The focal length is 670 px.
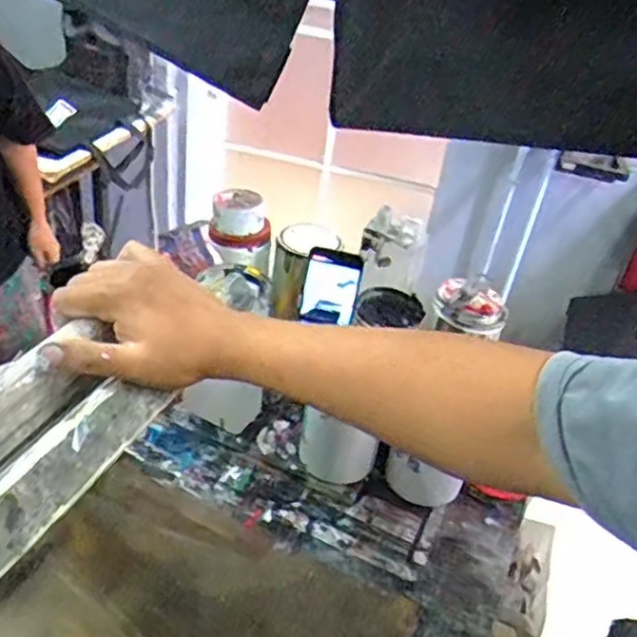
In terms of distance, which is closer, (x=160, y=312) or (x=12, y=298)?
(x=160, y=312)

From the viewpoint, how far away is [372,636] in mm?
726

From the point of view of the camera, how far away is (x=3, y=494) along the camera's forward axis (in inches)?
14.61

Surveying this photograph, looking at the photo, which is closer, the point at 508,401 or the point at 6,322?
the point at 508,401

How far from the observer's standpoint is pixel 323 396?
445 mm

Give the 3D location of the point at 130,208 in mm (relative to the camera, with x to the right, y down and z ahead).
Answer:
(-587, -343, 2088)

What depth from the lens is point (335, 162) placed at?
7.971 ft

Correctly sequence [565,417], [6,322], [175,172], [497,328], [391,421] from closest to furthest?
[565,417] < [391,421] < [497,328] < [6,322] < [175,172]

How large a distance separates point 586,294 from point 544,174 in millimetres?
685

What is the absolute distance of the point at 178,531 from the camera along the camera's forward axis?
79.9cm

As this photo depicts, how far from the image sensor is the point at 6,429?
413 millimetres

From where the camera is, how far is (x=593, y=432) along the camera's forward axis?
0.355m

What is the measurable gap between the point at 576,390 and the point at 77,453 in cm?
29.8

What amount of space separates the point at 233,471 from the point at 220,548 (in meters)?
0.111

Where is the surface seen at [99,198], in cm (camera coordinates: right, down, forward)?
(-65.9, -36.1, 200.6)

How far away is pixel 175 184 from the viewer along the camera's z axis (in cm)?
257.0

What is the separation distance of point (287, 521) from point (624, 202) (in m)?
1.820

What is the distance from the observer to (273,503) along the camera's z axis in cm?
84.9

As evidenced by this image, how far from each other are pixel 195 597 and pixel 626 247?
215.3 centimetres

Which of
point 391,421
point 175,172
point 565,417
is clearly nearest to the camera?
point 565,417

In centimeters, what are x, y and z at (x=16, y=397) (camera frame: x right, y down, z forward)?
(-18.4, 4.8, 40.6)

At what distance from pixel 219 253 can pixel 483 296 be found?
413 millimetres

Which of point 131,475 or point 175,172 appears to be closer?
point 131,475
